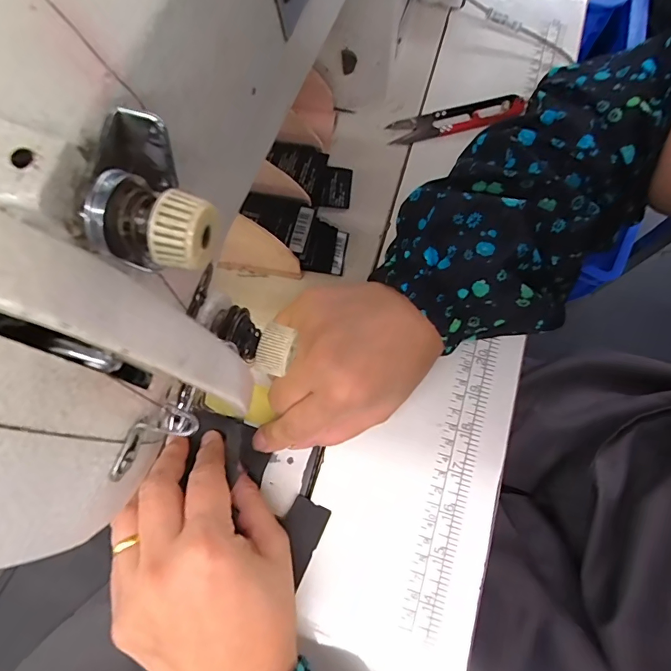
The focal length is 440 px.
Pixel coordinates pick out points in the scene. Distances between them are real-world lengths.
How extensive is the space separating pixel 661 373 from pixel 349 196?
0.380 meters

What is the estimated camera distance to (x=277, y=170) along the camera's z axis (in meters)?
0.282

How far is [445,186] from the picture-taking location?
10.79 inches

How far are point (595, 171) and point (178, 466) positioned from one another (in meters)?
0.301

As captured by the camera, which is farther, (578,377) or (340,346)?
(578,377)

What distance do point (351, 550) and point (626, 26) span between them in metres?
0.627

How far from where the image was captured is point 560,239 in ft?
0.826

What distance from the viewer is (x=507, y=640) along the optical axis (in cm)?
31.4

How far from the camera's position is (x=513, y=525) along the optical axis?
39.0 cm

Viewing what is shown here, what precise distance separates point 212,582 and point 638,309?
1.261m

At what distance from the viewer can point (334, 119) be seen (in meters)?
0.347

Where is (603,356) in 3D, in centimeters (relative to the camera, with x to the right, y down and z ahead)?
(28.1, 2.2, 46.1)

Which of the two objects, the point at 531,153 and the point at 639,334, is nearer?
the point at 531,153

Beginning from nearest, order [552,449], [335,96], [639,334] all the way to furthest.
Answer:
[335,96]
[552,449]
[639,334]

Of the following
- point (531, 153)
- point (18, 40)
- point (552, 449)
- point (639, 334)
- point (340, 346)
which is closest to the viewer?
point (18, 40)

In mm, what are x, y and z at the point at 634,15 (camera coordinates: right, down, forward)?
(330, -353, 485)

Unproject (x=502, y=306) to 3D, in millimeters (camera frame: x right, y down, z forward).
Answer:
(94, -16, 248)

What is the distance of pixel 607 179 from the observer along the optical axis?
26.4 cm

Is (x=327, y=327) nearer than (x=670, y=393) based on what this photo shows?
Yes

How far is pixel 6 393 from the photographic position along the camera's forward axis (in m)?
0.087

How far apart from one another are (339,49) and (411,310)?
195 millimetres

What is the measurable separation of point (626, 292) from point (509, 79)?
95.2 cm

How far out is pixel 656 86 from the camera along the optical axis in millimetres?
262
